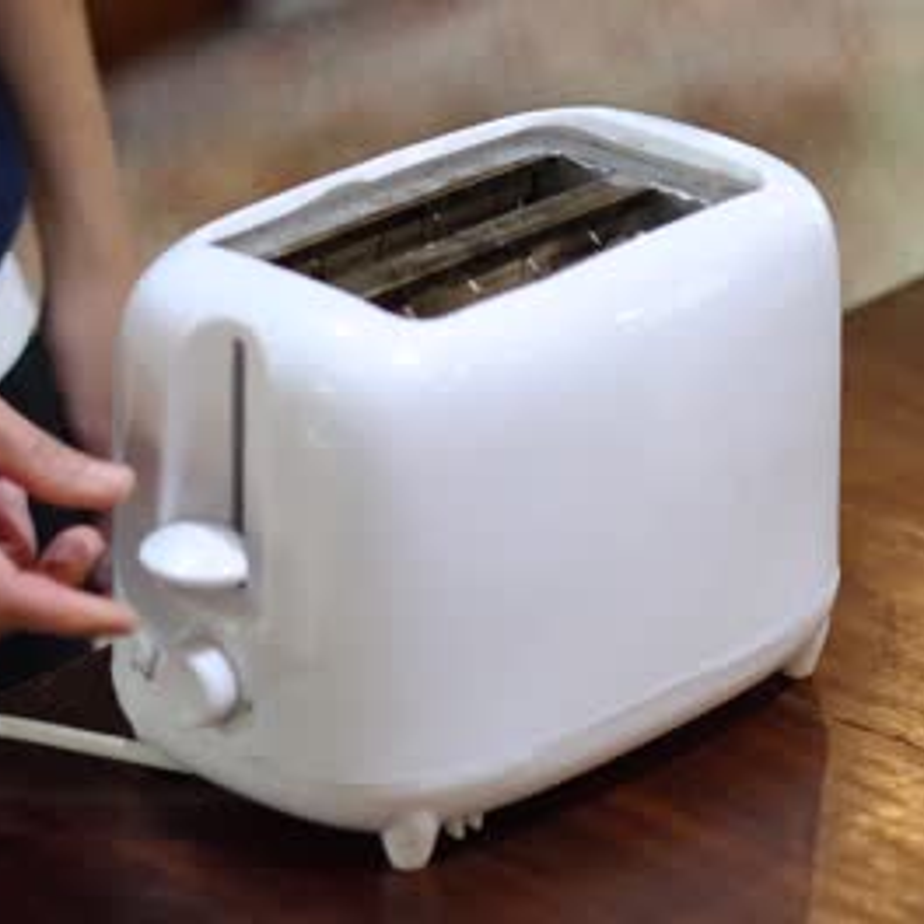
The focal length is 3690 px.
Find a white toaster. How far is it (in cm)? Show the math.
Pixel: (477, 467)
Endpoints: (127, 712), (827, 215)
Size in pixels = sqrt((827 - 127)**2 + (712 - 215)**2) = 858 px
Physical size ~ 26.4 cm
Distance from the camera = focal length * physical size / size in pixels = 3690 * 26.4 / 858 = 113.5 cm
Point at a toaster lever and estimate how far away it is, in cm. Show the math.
Pixel: (194, 558)
Endpoints: (141, 551), (246, 565)
Size in pixels = sqrt((246 - 141)**2 + (565 - 551)**2) = 106 px
Physical size ~ 3.2 cm
Distance from the camera = focal length * physical size / size in pixels = 3690 * 3.2 / 106 = 111.4 cm
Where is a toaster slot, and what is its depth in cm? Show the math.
Pixel: (509, 250)
Endpoints: (337, 285), (666, 197)
Size in pixels = sqrt((666 - 337)**2 + (285 - 197)**2) = 341 px
Physical size ~ 11.0 cm
Distance from the camera = focal length * physical size / size in pixels = 3690 * 11.0 / 341 = 119.0 cm
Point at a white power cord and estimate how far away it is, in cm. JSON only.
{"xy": [1, 733], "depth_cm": 122.2}
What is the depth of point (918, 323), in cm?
153.3
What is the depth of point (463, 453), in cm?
109.4
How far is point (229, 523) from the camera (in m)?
1.128
